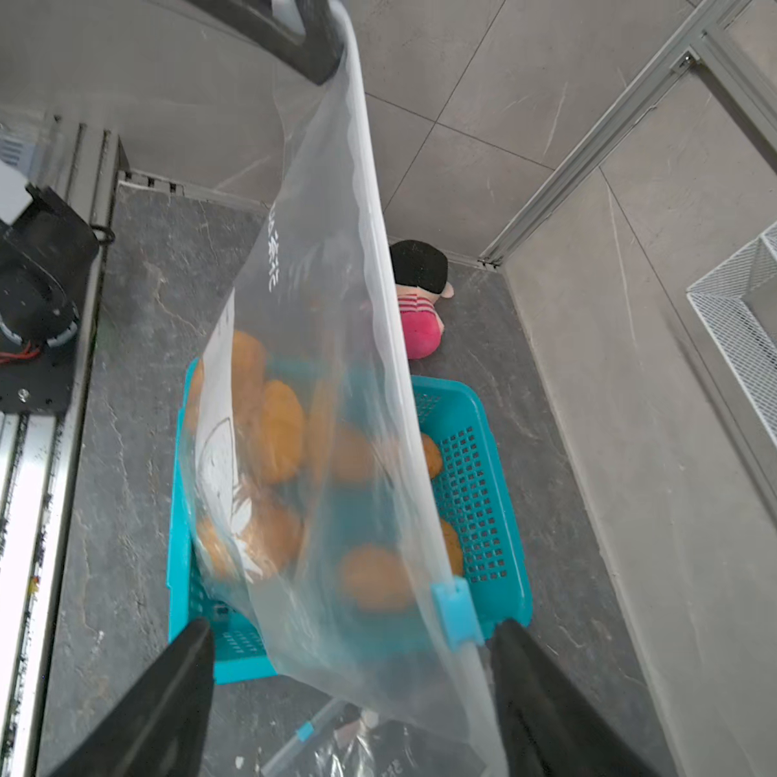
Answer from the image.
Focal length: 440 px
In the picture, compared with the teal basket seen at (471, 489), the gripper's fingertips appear lower.
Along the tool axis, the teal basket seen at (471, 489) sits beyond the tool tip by 0.354 m.
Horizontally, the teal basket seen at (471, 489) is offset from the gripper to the right.
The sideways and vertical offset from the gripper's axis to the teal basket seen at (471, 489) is 0.129 m right and 0.245 m down.
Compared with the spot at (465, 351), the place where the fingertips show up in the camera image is lower.
